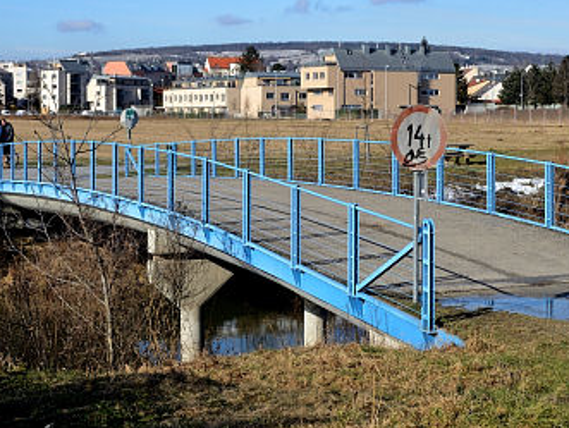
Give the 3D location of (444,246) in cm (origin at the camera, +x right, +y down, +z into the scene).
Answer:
(245, 50, 1530)

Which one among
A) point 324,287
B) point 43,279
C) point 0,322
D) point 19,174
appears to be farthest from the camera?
point 19,174

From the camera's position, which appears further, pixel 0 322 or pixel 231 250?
pixel 0 322

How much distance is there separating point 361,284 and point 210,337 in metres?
10.00

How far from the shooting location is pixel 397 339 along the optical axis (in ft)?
36.2

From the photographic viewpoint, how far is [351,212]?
478 inches

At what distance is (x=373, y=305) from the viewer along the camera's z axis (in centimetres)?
1153

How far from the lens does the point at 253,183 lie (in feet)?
80.6

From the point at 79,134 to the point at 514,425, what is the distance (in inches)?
2336

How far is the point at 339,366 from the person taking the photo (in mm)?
9701

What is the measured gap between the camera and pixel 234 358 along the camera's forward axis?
10.8 meters

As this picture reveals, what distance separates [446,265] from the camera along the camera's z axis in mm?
13910

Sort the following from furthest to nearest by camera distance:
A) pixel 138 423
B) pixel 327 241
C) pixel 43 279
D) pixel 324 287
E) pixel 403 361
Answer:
pixel 43 279 > pixel 327 241 > pixel 324 287 > pixel 403 361 > pixel 138 423

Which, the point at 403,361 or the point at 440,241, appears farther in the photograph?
the point at 440,241

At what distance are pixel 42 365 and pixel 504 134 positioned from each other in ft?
158

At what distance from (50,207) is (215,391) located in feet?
55.8

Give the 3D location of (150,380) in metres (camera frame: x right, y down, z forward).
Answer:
(-1.24, 1.54, 9.53)

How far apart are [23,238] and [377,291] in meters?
20.1

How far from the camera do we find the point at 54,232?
28.0 meters

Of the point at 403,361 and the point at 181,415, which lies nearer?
the point at 181,415

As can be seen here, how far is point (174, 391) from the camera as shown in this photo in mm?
9079

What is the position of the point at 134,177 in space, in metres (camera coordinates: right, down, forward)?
(-4.15, -1.02, 28.08)

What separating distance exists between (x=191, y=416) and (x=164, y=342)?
10721 millimetres
